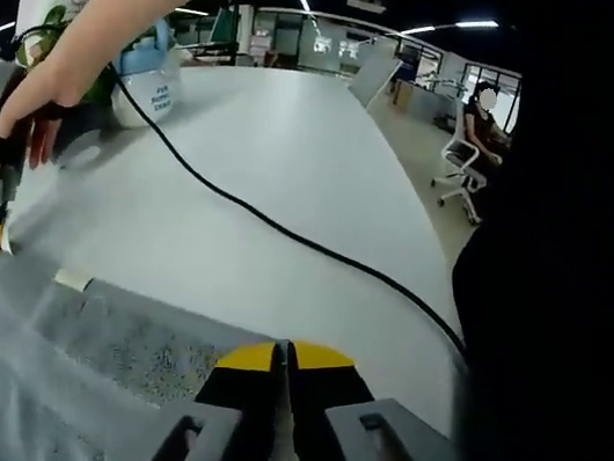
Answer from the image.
Range to the point at x=451, y=79 in cm? Answer in a sentence.

The point at x=451, y=79 is at a depth of 438.7 centimeters.

Range to the point at x=283, y=427 in cm? Answer in a sentence.

The point at x=283, y=427 is at a depth of 8.6 centimeters.

Range to the point at x=432, y=403 in cm? Answer in a sentence.

The point at x=432, y=403 is at a depth of 10.2 centimeters.

Range to the point at x=159, y=53 in cm? Answer in a sentence.

The point at x=159, y=53 is at a depth of 27.3 centimeters.

Range to the point at x=255, y=85 in cm? Answer in a sentence.

The point at x=255, y=85 is at a depth of 64.6 centimeters.

